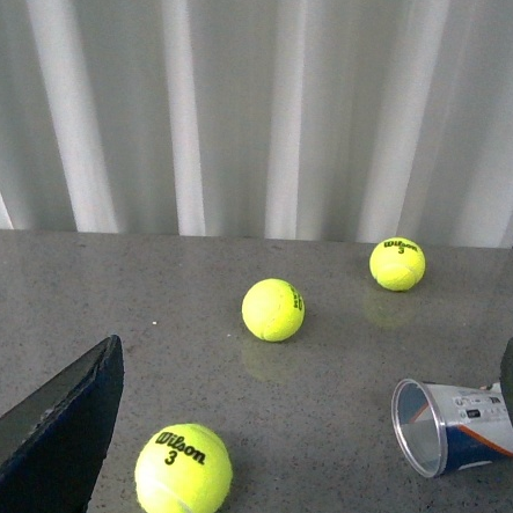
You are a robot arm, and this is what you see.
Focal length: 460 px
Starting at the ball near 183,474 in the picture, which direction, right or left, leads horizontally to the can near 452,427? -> right
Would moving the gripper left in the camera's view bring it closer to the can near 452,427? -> no
